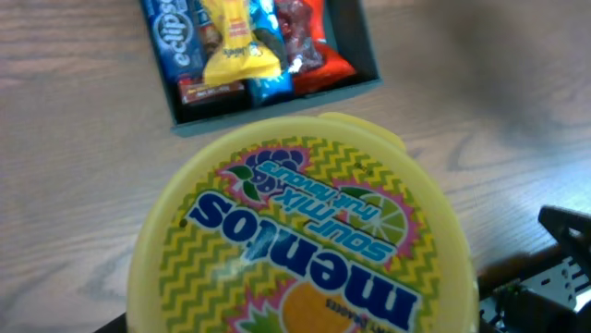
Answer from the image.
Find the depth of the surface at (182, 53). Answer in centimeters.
Seen from the camera, the surface at (182, 53) lies at a depth of 24.7cm.

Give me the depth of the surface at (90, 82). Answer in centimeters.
The z-distance from the camera to the surface at (90, 82) is 30.0cm.

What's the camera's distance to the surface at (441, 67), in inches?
The depth of the surface at (441, 67) is 15.4in.

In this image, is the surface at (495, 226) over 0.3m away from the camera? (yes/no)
Yes.

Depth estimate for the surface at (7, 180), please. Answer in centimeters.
Looking through the camera, the surface at (7, 180) is about 28.6cm away.

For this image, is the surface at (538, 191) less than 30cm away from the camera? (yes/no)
No.

